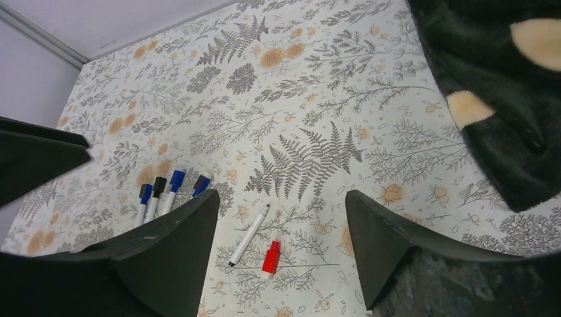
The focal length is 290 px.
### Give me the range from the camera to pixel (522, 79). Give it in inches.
The camera is 10.5 in from pixel (522, 79).

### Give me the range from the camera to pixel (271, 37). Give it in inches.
The camera is 19.0 in from pixel (271, 37).

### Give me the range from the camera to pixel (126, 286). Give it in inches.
The camera is 2.5 in from pixel (126, 286).

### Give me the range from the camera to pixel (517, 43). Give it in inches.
The camera is 10.0 in from pixel (517, 43).

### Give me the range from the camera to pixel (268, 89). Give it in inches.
The camera is 17.2 in from pixel (268, 89).

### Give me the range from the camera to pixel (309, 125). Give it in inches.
The camera is 14.9 in from pixel (309, 125).

